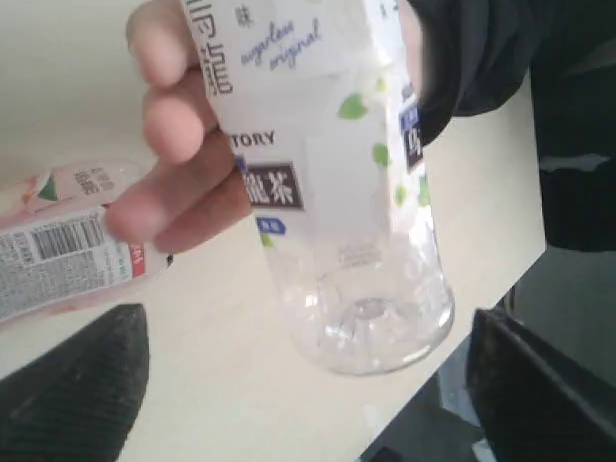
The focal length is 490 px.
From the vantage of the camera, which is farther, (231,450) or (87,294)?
(231,450)

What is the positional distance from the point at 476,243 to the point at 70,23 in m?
0.439

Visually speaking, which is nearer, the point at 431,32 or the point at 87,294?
the point at 87,294

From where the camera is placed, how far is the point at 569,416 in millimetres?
80

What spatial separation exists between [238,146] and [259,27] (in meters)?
0.031

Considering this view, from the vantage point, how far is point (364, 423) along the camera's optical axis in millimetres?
446

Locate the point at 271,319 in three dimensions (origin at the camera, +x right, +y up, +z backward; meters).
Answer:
(-0.026, -0.064, -0.358)

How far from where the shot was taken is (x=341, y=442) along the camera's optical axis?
42.8 centimetres

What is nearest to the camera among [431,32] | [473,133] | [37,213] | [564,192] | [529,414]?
[529,414]

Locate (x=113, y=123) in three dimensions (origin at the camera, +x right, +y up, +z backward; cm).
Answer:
(-10.5, 5.8, -26.5)

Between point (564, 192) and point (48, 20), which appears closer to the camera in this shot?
point (48, 20)

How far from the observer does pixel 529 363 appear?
9.3cm

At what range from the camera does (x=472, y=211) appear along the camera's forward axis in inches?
20.81

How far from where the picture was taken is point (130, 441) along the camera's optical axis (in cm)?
29.8

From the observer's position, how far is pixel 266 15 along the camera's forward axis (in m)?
0.112

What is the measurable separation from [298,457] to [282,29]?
0.359 meters

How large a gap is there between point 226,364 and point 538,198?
475 mm

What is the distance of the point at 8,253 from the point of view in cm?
18.9

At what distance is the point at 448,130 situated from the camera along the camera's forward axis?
0.482 metres

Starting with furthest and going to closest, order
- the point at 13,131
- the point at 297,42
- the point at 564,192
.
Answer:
the point at 564,192 → the point at 13,131 → the point at 297,42

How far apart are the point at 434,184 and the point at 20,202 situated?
0.367 metres

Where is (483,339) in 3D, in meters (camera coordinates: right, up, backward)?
(0.039, -0.024, -0.112)

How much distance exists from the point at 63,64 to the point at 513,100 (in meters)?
0.481
